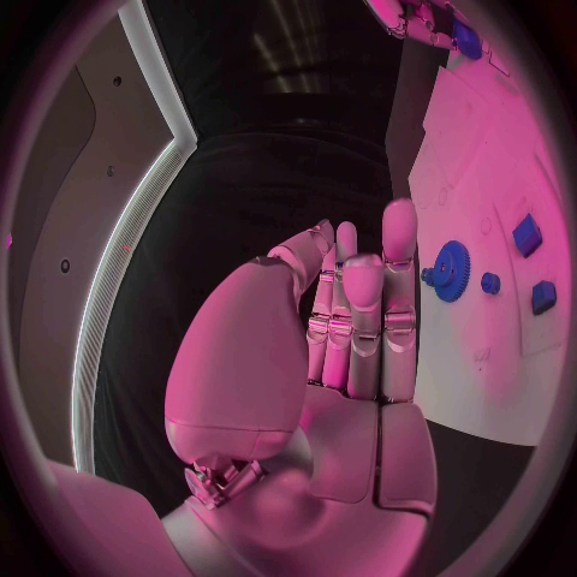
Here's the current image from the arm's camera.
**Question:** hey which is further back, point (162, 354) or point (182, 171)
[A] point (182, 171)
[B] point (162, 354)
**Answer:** A

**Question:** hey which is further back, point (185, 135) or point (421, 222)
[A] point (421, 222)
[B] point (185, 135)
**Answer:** B

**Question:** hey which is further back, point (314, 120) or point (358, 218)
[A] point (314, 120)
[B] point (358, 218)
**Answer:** A

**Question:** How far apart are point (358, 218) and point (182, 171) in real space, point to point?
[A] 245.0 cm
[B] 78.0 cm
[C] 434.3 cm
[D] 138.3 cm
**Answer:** D

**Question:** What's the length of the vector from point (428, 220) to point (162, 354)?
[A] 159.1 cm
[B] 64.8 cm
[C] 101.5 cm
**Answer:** C

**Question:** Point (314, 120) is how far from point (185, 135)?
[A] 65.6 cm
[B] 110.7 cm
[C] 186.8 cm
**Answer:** B

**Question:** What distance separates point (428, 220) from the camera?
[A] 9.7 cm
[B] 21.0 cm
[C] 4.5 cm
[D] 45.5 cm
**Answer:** B

